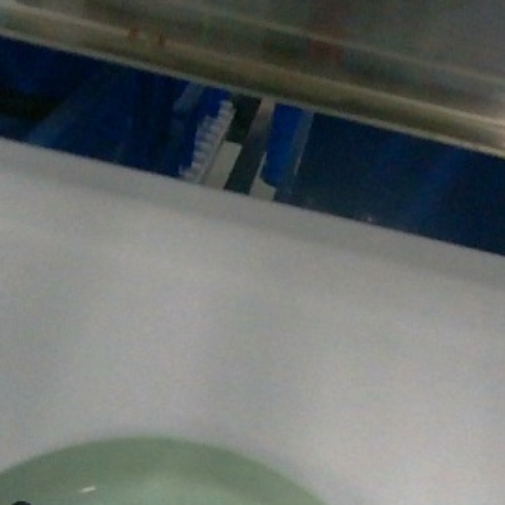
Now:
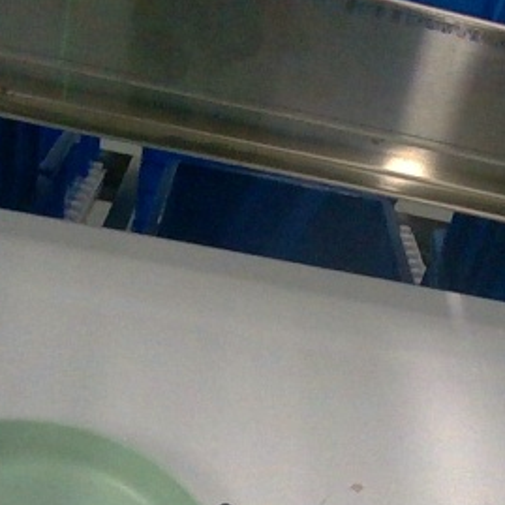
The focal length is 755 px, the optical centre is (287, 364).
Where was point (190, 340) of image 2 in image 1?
[353, 340]
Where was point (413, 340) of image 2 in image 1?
out of view
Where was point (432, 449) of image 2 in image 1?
out of view
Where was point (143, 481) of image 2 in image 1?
out of view
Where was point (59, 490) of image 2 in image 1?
out of view
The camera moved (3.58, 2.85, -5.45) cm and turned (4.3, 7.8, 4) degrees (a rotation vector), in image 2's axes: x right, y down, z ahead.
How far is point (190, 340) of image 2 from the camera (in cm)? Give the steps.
Same point in image 1: (353, 340)
Lens distortion: small
Without the rotation = (353, 340) rotated by (-4.3, -7.8, -4) degrees = (250, 396)
Shift in x = 250 - 190 = 60 px
Pixels from centre = 250 - 287 = -37 px
Depth = (focal length * move right - pixels from centre * move ahead) / shift = (755 * 3.58 - (-37) * (-5.45)) / 60 = (2702.9 - 201.65) / 60 = 2501.25 / 60 = 41.7 cm
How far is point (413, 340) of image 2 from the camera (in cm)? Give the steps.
Same point in image 1: out of view, so can't triangulate
Depth by eye: about 46.0 cm
